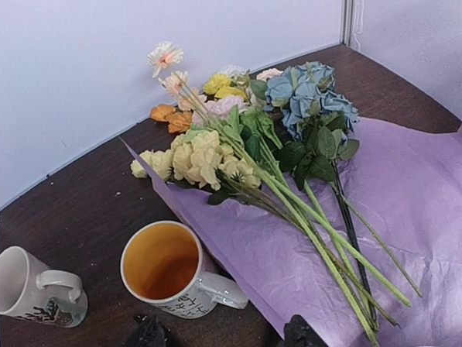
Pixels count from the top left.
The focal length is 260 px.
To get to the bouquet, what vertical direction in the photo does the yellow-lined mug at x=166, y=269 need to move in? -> up
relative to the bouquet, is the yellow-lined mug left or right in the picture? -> left
